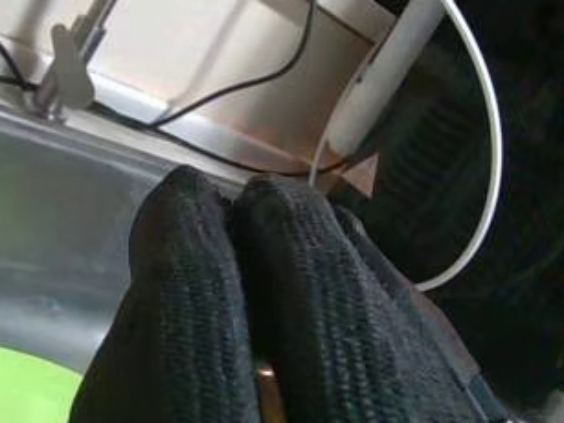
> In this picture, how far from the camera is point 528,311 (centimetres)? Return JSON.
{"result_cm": 67.3}
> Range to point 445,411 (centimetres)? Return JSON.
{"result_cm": 6.6}
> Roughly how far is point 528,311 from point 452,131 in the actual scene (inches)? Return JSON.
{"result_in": 7.0}
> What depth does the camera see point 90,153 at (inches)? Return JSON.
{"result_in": 24.1}
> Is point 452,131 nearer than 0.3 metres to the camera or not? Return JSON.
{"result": false}
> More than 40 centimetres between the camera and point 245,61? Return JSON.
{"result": true}
